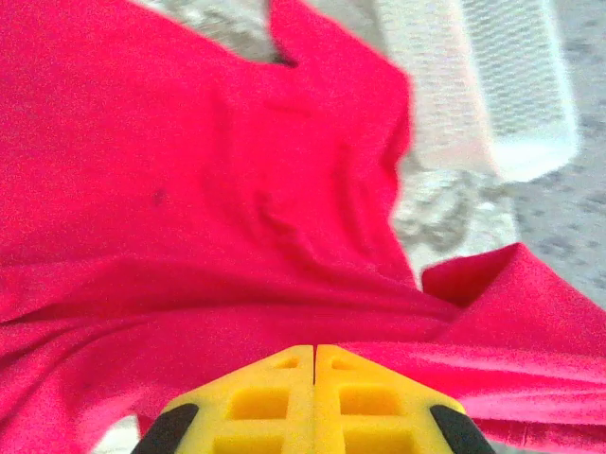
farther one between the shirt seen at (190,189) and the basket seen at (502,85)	basket
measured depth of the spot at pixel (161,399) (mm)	187
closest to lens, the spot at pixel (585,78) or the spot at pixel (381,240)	spot at pixel (381,240)
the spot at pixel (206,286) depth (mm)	244
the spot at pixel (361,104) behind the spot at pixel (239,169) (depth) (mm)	64
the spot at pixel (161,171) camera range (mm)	254
